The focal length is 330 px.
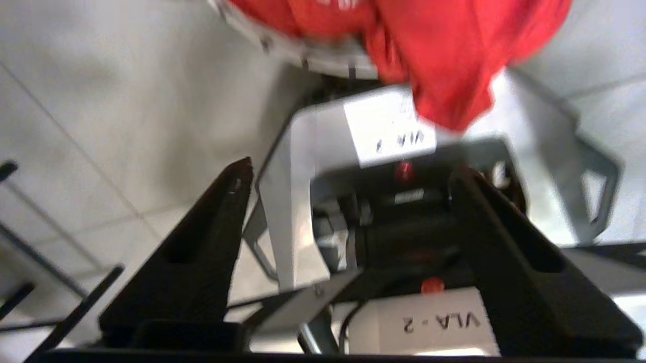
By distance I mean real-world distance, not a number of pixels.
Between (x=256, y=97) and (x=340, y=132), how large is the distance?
0.908 ft

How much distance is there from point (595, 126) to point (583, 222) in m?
0.326

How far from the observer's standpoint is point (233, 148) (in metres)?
0.712

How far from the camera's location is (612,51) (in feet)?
1.985

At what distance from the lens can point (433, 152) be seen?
0.440 m

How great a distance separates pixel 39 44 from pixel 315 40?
22.91 inches

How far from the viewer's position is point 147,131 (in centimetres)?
68.6

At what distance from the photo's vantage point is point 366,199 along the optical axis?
493 mm

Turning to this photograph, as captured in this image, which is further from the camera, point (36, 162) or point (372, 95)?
point (36, 162)

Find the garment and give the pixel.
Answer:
[434, 56]

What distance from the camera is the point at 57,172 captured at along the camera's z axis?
747 millimetres

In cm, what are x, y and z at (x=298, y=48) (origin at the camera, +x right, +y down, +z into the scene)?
(-2.4, -12.2, 30.0)

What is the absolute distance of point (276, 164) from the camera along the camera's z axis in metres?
0.467

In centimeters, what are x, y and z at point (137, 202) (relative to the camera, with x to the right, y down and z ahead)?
(-45.9, 5.1, 80.4)

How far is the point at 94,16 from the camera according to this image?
0.556 m

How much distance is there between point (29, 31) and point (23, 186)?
1.283 feet

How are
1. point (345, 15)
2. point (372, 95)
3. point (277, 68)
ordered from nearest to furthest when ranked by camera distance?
1. point (345, 15)
2. point (372, 95)
3. point (277, 68)
